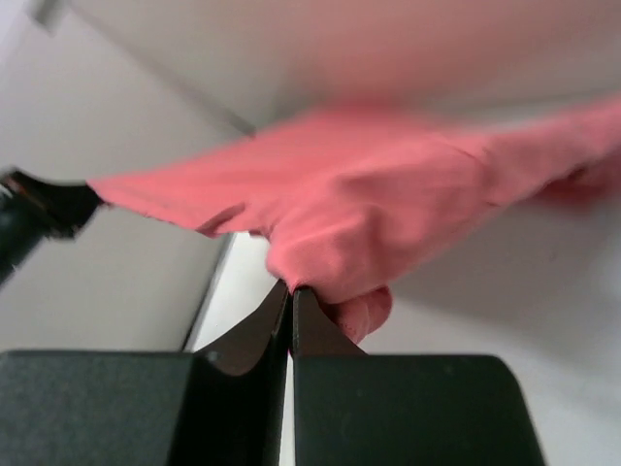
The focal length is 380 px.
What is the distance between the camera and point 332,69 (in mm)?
659

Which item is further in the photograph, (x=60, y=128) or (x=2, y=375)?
(x=60, y=128)

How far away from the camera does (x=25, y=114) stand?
0.712 meters

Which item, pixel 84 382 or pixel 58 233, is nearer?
pixel 84 382

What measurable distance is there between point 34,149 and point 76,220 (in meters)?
0.393

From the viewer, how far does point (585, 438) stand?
39.6cm

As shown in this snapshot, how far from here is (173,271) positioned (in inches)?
39.02

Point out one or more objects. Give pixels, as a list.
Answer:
- cloth (359, 204)

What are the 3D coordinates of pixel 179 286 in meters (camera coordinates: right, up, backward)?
(-0.350, -0.128, -1.013)

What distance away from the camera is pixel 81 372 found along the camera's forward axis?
3.2cm

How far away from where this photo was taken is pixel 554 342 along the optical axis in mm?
439

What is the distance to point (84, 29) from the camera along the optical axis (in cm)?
75.0

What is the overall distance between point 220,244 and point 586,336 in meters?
0.806

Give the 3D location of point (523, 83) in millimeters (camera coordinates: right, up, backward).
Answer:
(307, 223, -542)

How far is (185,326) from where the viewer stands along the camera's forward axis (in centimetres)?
104.8

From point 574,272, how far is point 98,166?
2.891 feet

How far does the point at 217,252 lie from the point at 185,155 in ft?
0.858

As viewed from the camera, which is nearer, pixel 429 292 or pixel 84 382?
pixel 84 382
